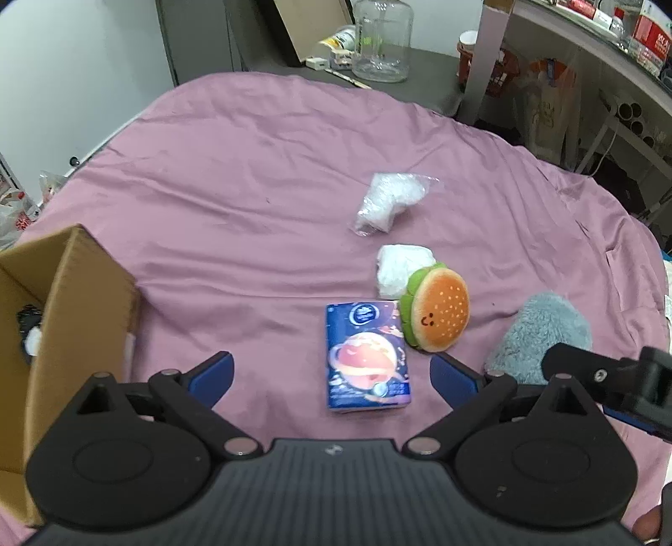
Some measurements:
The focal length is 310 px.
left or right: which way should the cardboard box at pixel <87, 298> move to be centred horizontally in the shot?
Right
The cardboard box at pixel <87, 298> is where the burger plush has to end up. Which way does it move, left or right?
Left
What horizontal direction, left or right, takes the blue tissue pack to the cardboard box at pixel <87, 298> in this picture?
Left
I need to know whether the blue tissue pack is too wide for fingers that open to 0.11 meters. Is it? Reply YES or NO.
NO
